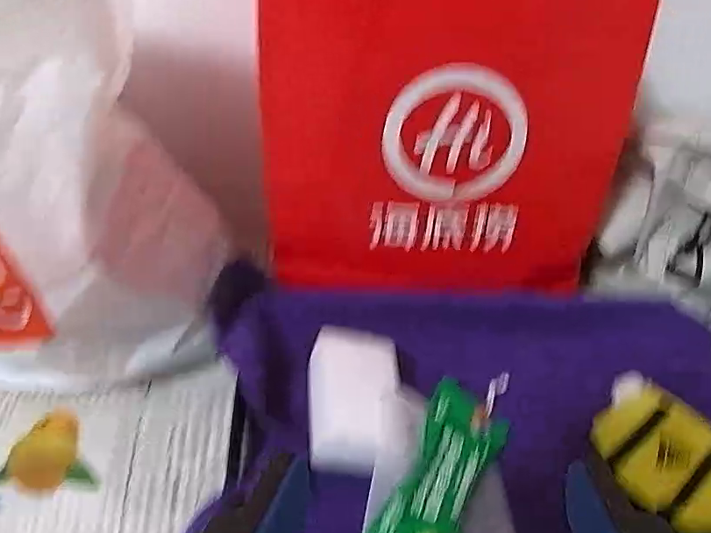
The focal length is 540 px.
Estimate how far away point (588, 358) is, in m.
0.398
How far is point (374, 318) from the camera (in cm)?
37.4
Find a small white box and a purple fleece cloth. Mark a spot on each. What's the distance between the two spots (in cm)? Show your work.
Small white box: at (351, 364), depth ≈ 32.1 cm
Purple fleece cloth: at (560, 351), depth ≈ 39.9 cm
Difference in the image plane ≈ 14.4 cm
Depth difference = 39.9 - 32.1 = 7.8 cm
Straight-line distance = √(difference in the image plane² + depth difference²) = √(14.4² + 7.8²) = 16.4 cm
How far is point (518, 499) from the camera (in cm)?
31.3
